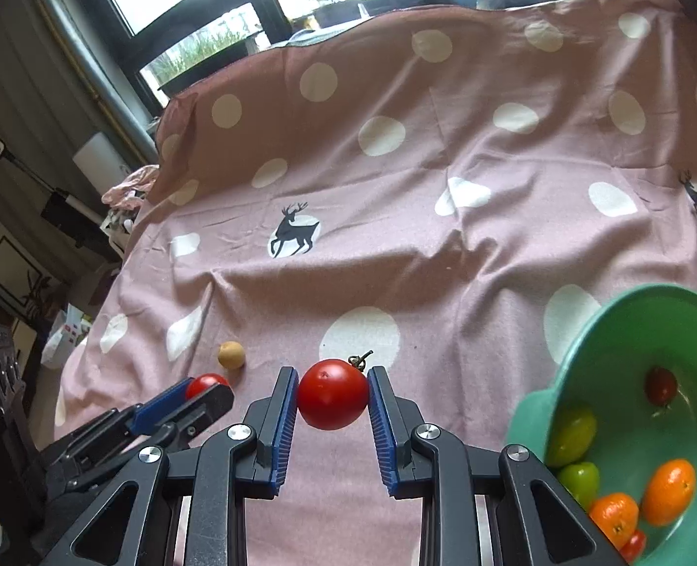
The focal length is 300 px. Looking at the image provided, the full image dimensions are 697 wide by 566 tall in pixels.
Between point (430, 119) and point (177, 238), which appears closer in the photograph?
point (430, 119)

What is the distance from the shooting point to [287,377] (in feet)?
0.358

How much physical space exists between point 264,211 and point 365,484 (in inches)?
14.00

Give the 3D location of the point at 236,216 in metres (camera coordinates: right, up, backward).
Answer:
(-0.165, 0.100, -0.423)

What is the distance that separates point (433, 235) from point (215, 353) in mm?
231

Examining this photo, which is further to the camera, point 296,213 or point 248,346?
point 296,213

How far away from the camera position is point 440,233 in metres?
0.247

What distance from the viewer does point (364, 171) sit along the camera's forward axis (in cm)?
38.1

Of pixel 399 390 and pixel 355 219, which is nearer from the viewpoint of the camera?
pixel 399 390

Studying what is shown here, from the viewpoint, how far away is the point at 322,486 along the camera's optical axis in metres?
0.179

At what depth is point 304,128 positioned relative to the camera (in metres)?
0.459

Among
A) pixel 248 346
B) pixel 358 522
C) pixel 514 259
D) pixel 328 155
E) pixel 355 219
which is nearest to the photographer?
pixel 358 522

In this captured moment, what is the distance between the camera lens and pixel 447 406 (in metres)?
0.180

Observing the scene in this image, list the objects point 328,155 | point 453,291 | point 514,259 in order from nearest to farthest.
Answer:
point 514,259 → point 453,291 → point 328,155

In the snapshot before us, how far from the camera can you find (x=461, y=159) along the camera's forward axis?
333 mm

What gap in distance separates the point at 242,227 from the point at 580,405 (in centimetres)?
42.2

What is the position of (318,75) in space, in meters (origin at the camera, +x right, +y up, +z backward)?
(-0.045, 0.346, -0.418)

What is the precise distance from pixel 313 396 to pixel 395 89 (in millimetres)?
439

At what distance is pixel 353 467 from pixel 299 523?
6.0 centimetres

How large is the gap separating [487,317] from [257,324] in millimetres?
207

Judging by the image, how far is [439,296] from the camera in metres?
0.235

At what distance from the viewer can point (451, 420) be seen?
0.568 ft

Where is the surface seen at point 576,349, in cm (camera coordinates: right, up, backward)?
(11.2, -3.0, -11.4)
